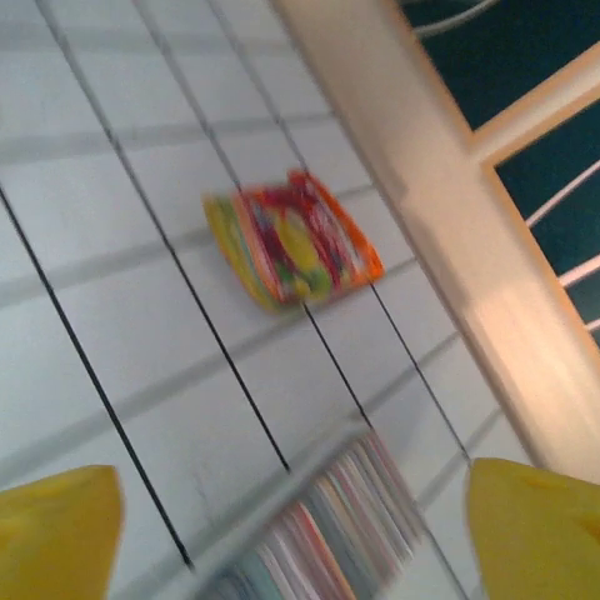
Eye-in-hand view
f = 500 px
### Approach-axis distance from fingertips to the snack packet at (293, 244), please. [inches]
12.6 in

### What's the lateral misalignment of the snack packet at (293, 244) relative to the jaws? [inches]
0.3 in right

